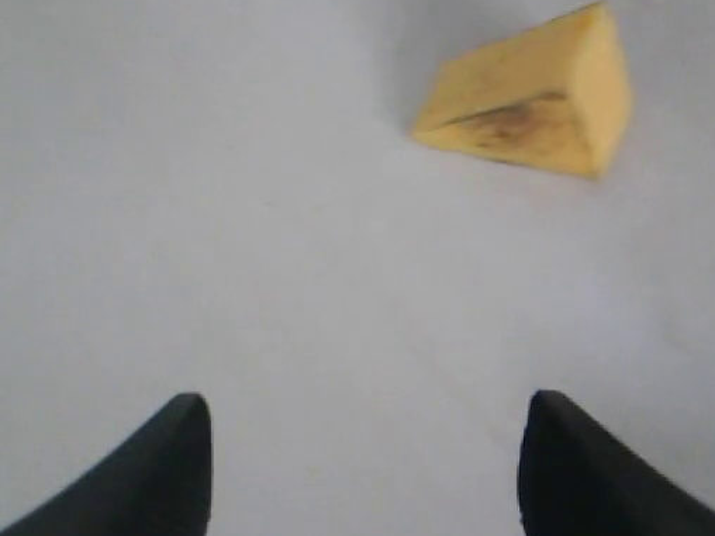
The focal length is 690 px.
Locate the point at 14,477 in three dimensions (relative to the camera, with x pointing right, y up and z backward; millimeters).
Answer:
(-110, -67, -228)

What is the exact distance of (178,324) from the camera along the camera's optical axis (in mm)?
241

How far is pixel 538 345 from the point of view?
0.219m

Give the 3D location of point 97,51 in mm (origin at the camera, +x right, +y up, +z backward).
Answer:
(-111, 93, -300)

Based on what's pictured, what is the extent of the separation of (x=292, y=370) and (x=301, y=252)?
4.3 cm

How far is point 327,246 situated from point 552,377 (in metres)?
0.087

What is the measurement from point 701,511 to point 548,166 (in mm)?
165

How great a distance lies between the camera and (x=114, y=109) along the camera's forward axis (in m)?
0.285

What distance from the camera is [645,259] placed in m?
0.225

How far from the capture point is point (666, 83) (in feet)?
0.817

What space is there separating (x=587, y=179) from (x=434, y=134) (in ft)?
0.181

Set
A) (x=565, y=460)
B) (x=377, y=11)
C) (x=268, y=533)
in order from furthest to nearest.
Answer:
(x=377, y=11) → (x=268, y=533) → (x=565, y=460)

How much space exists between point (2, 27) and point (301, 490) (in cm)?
24.8

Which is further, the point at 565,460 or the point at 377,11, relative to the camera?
the point at 377,11

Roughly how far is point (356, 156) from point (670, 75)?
0.117 meters

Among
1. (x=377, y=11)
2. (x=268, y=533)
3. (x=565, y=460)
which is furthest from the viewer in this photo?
(x=377, y=11)

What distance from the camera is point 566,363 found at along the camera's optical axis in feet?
0.709

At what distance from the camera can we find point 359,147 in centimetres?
25.9

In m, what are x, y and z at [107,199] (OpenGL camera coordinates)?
(-0.095, 0.026, -0.267)

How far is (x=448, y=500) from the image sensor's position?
0.671ft

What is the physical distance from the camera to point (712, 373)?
208 mm

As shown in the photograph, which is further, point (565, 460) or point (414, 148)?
point (414, 148)

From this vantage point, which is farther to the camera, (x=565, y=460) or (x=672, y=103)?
(x=672, y=103)
